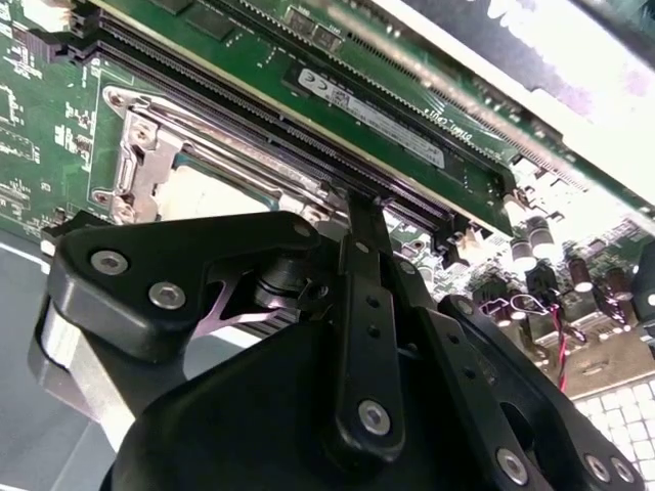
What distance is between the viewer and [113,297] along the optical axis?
0.067 meters

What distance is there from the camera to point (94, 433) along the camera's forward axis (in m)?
0.184

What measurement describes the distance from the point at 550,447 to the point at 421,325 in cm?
3.6

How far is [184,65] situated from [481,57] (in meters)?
0.105

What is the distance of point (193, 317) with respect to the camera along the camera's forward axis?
72mm

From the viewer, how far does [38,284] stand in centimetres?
20.8

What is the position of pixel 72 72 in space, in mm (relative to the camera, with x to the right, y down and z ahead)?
(-87, -59, 137)

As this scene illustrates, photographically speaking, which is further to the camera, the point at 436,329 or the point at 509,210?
the point at 509,210

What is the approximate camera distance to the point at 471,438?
0.067 metres

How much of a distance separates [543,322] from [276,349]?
0.482 feet

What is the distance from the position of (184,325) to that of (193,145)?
0.093m

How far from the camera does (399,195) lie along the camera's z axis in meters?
0.151

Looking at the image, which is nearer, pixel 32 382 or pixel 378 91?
pixel 378 91

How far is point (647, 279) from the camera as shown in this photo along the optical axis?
0.153m

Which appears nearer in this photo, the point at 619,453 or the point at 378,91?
the point at 619,453

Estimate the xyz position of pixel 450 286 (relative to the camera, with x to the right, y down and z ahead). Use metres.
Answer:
(0.056, 0.020, 0.183)

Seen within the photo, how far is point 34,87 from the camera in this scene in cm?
14.4

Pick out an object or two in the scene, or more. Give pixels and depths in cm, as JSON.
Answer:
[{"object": "cpu", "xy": [220, 195], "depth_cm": 15.6}]
